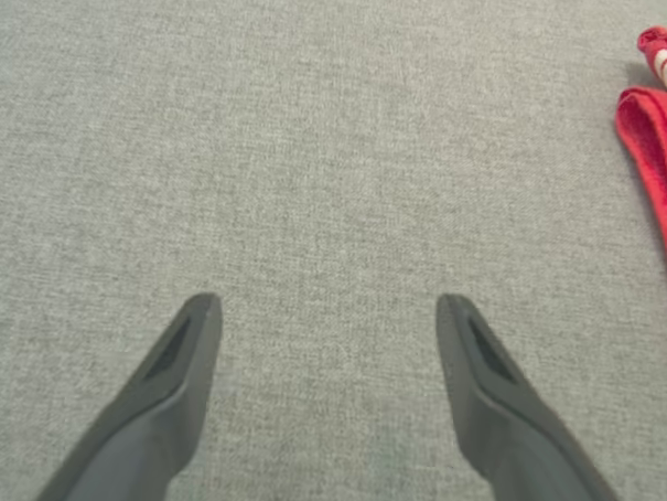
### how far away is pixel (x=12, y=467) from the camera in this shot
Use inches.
The depth is 4.6 inches.

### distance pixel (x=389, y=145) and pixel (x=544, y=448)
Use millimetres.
Estimated: 133 millimetres.

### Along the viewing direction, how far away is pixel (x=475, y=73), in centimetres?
About 21.9 centimetres.

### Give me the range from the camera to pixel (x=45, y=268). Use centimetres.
It's roughly 14.2 centimetres from the lens.

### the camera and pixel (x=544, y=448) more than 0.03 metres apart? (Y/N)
Y

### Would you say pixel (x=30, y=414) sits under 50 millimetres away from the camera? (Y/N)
N

